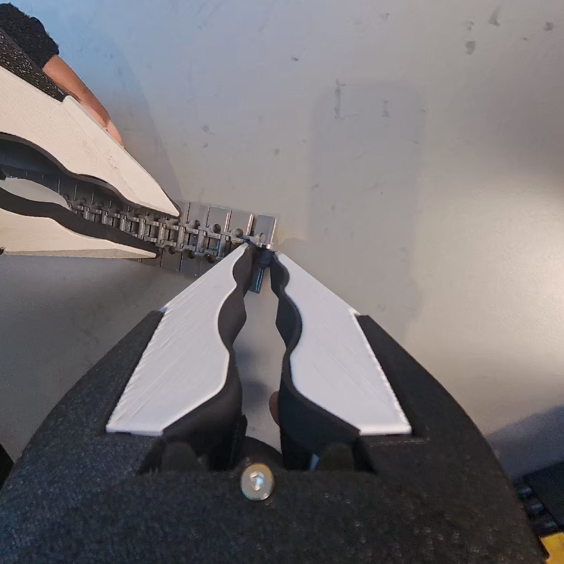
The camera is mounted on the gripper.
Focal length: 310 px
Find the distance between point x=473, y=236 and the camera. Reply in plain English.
Around 14.2 cm.
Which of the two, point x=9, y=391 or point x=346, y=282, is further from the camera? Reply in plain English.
Point x=9, y=391 is deeper.
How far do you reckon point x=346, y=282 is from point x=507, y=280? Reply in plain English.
~6.8 cm
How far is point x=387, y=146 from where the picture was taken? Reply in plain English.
Somewhere near 14.4 cm.
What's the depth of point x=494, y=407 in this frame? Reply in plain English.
I'd estimate 14.9 cm.
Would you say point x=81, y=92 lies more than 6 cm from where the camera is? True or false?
True.
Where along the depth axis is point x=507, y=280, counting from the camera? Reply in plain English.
Its depth is about 14.2 cm.
